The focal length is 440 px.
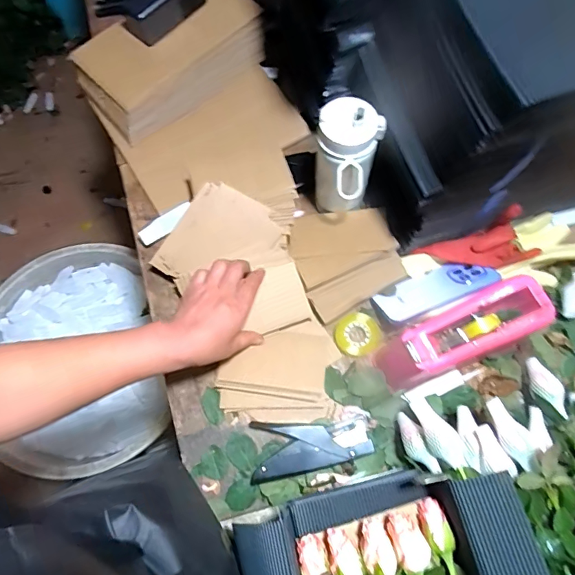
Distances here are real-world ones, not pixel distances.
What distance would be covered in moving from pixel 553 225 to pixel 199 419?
577 mm

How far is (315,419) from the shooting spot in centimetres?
57.2

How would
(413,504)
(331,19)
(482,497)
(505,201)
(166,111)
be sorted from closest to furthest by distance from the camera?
(482,497) < (413,504) < (331,19) < (505,201) < (166,111)

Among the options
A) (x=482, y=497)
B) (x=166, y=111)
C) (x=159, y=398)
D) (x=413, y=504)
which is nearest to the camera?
(x=482, y=497)

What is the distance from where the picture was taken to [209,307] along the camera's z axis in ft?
1.700

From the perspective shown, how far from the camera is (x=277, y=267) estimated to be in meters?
0.602

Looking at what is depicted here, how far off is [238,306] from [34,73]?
67.97 inches

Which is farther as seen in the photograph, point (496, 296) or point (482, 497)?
point (496, 296)

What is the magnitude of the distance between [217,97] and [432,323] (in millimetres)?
484

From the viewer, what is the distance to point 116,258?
1.162m

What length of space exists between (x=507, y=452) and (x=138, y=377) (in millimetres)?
407

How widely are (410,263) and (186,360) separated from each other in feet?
1.116

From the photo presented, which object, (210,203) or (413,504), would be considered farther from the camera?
(210,203)

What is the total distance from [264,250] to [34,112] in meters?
1.665

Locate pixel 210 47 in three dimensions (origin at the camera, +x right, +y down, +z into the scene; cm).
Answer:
(-12.2, -38.1, 70.3)

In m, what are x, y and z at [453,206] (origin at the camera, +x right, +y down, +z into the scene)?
(0.200, -0.098, 0.534)

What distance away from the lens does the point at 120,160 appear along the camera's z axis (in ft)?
2.376

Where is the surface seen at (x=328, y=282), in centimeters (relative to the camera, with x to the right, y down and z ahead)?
(5.6, -0.7, 60.2)

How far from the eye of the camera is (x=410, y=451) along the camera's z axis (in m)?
0.506

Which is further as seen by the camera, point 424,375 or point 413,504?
point 424,375

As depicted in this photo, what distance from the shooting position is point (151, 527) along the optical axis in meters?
0.389

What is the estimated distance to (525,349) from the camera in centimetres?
60.5

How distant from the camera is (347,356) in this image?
0.602 meters
